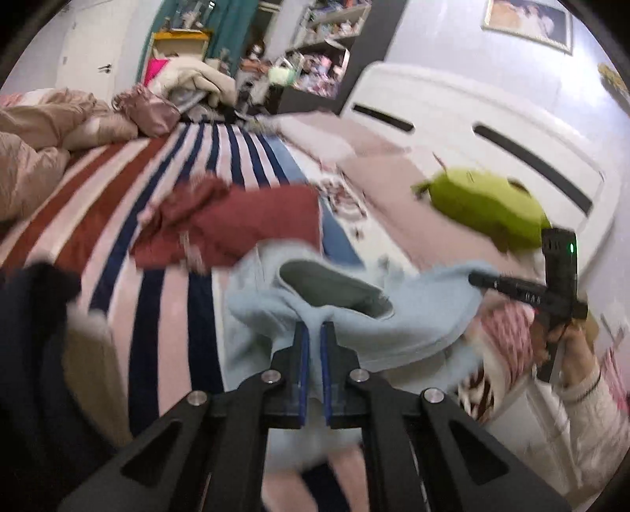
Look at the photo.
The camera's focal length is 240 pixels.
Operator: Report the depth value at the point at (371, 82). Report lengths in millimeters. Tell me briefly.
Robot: Approximately 1098 millimeters.
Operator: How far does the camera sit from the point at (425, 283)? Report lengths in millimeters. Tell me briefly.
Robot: The point at (425, 283) sits about 280 millimeters away.
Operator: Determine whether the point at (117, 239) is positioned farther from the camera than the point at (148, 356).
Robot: Yes
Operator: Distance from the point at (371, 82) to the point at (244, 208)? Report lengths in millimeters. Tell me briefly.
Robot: ~1340 millimeters
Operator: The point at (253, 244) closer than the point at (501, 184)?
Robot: Yes
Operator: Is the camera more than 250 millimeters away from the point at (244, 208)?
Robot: Yes
